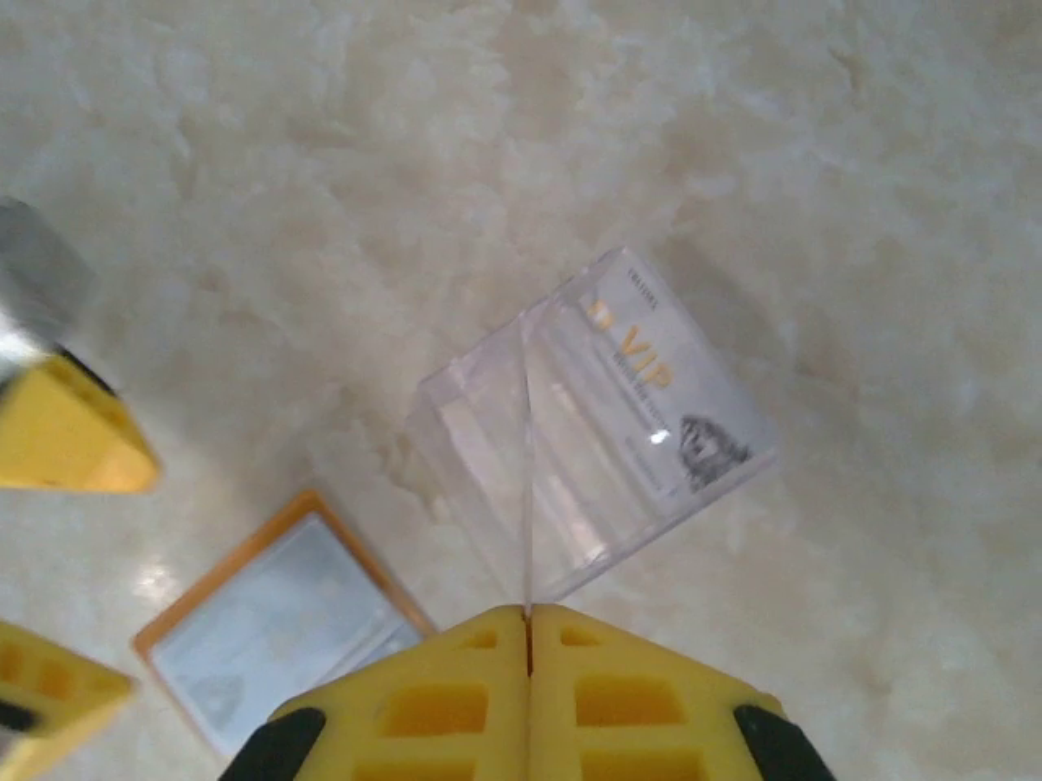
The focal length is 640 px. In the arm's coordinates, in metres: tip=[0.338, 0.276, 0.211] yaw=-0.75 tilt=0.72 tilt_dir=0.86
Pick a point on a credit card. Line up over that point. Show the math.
Credit card: pixel (526, 488)
Going straight down, the gripper lands at: (539, 593)
Error right in the picture ≈ -0.005 m
Error up in the picture ≈ 0.046 m
Picture right, in the arm's axes = (cos(yaw), sin(yaw)) = (cos(-0.75), sin(-0.75)) = (0.732, -0.682)
Picture up, in the arm's axes = (-sin(yaw), cos(yaw)) = (0.682, 0.732)
Move = error right × picture right + error up × picture up = -0.005 × (0.732, -0.682) + 0.046 × (0.682, 0.732) = (0.028, 0.037) m
Target = tip + move = (0.338, 0.276) + (0.028, 0.037) = (0.366, 0.313) m
Distance to move = √(0.028² + 0.037²) = 0.046 m
Already lined up (within 0.02 m)? 0.046 ≥ 0.02, so no
